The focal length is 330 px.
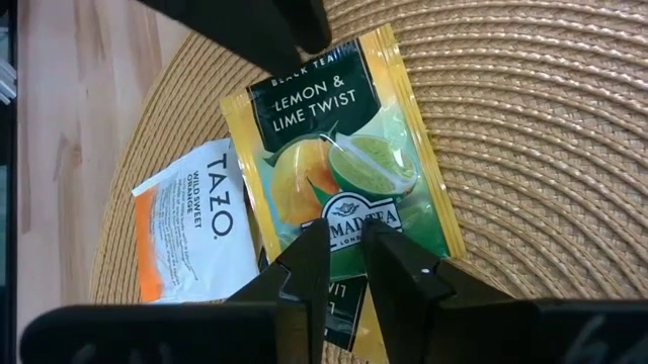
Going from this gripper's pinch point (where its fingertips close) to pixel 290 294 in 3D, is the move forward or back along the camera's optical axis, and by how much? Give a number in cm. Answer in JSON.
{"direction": "back", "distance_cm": 4.9}

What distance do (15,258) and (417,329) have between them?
30.3 cm

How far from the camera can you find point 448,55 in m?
0.105

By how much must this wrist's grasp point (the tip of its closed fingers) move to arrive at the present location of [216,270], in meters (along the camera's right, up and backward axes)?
(-0.053, -0.017, -0.022)

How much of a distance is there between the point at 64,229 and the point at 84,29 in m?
0.140

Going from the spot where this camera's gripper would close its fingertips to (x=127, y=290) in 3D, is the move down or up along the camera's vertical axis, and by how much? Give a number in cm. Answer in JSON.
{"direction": "down", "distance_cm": 3.8}

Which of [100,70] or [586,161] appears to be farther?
[100,70]

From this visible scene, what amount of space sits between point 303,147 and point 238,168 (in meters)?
0.036

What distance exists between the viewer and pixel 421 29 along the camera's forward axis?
110mm

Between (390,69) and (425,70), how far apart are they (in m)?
0.014

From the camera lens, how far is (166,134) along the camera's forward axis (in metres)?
0.169

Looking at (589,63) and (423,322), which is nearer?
(423,322)

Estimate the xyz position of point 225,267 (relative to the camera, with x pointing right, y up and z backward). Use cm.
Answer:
(-3.8, -3.4, -12.9)

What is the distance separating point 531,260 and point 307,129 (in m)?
0.075

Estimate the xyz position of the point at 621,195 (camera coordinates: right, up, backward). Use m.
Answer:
(0.074, -0.003, -0.081)

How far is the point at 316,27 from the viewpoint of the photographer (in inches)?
4.28

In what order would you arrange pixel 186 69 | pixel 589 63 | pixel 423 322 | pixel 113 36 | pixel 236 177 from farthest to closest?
1. pixel 113 36
2. pixel 186 69
3. pixel 236 177
4. pixel 589 63
5. pixel 423 322

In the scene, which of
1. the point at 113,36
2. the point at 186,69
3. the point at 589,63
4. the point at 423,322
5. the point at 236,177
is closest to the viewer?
the point at 423,322

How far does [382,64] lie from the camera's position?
4.06 inches

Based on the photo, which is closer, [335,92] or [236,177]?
[335,92]

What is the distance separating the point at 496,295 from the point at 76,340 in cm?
6.5

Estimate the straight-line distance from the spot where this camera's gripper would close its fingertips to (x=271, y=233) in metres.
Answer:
0.028

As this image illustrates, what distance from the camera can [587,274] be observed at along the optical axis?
0.082 metres

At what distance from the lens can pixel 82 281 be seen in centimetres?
19.3

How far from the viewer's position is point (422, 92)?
0.355 feet

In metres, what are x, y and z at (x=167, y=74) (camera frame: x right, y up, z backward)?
(-0.083, 0.058, -0.175)

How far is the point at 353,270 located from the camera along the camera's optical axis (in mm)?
104
